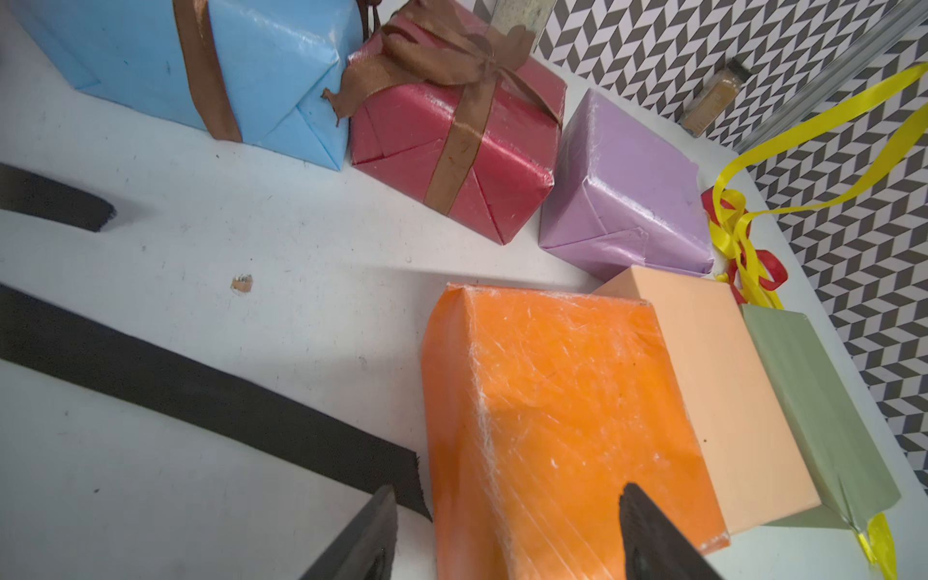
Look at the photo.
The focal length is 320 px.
To set a cup down as far from the light blue box at 285,43 as possible, which side of the image should it go on, left or right? Format: JSON
=> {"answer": "right"}
If someone accidentally deleted half the image and the part of the light blue box at 285,43 vanished, which half went, right or left? Format: JSON
=> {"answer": "left"}
